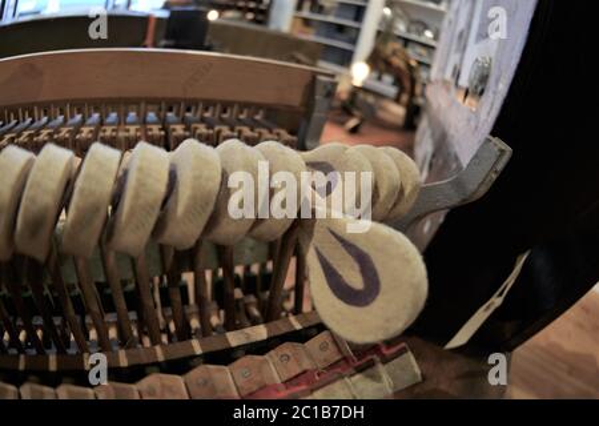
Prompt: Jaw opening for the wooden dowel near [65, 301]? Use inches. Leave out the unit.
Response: 0.2

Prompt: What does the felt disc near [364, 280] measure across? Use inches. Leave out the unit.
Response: 1.9

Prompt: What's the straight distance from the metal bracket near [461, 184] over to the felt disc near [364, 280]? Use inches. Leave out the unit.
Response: 4.2

